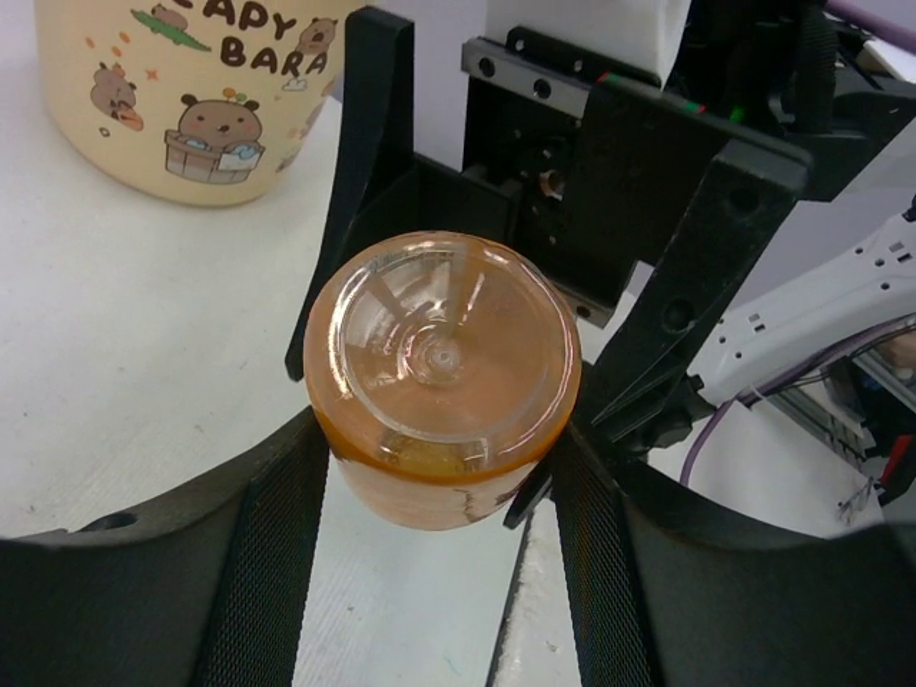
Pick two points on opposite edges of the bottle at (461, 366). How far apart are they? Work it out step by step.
True span: about 6.0 cm
Endpoints: (323, 429), (573, 316)
Apparent span = sqrt((573 - 323)^2 + (429 - 316)^2) = 274 px
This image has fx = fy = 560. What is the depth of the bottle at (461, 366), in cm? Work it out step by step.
Depth = focal length * true span / apparent span = 560 * 6.0 / 274 = 12.3 cm
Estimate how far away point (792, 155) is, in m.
0.133
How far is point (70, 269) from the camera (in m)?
0.396
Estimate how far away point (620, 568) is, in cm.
7.7
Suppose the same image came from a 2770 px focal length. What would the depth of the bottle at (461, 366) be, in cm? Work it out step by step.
Depth = focal length * true span / apparent span = 2770 * 6.0 / 274 = 60.7 cm
